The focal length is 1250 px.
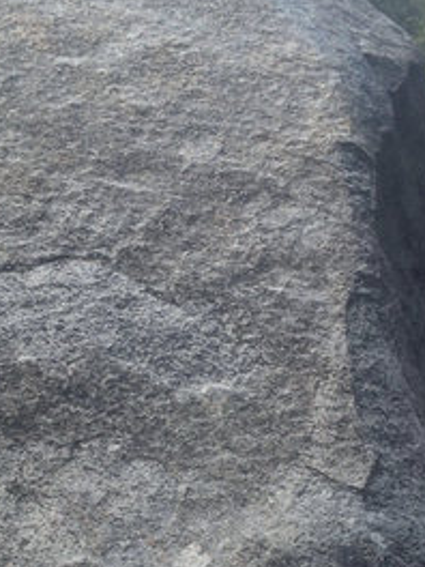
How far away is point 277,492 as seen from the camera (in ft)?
12.8

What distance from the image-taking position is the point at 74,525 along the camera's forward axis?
3792 mm

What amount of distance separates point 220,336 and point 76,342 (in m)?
0.48

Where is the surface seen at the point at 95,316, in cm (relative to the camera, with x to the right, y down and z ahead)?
(-39, 11, 415)

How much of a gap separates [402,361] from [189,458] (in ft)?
3.05

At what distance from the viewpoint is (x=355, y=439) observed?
158 inches

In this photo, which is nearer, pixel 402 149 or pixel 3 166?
pixel 3 166

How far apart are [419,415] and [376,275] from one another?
515 mm

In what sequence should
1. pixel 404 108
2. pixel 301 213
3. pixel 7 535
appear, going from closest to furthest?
pixel 7 535 → pixel 301 213 → pixel 404 108

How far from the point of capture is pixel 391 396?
420cm

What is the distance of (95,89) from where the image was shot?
4690mm

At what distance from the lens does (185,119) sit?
15.4ft

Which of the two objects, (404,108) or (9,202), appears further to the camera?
(404,108)

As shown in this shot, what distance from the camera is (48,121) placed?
456 cm

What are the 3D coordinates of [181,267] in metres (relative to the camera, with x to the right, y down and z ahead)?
(-0.11, -0.05, 4.30)

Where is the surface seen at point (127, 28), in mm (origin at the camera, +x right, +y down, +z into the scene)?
(-328, -973, 4937)

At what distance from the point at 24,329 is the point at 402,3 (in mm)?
4756

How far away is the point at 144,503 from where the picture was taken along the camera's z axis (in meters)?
3.86

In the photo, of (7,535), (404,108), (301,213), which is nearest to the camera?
(7,535)

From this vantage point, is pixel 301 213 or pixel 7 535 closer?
pixel 7 535

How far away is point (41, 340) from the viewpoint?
407 centimetres

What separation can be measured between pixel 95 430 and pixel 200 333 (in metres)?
0.50

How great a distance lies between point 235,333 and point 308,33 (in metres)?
1.55
